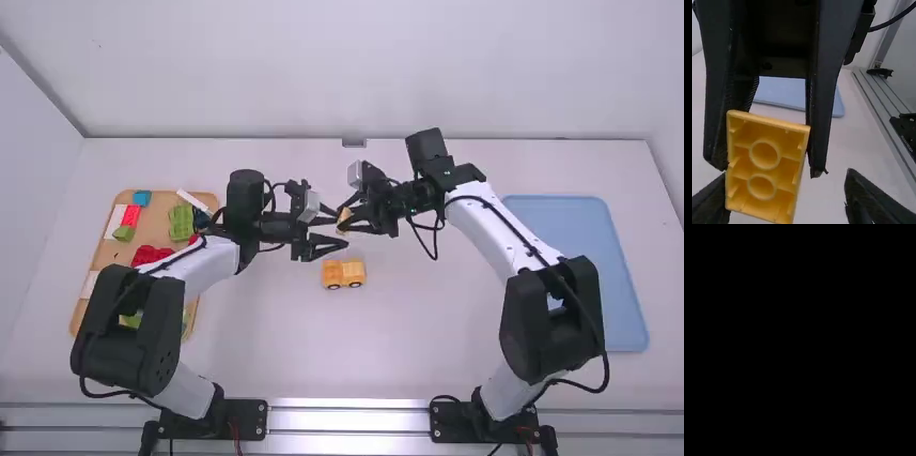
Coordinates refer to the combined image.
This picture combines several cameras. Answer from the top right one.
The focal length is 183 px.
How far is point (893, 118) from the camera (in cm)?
51.3
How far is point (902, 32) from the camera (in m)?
0.78
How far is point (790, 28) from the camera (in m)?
0.10
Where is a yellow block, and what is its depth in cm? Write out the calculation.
Location: (763, 168)
Edges: (728, 162), (801, 175)
Span in the image = √((801 - 728)² + (175 - 162)²) = 74 px
Real span ≈ 3.0 cm
Depth = focal length × real span / span in the image = 183 × 3.0 / 74 = 7.4 cm
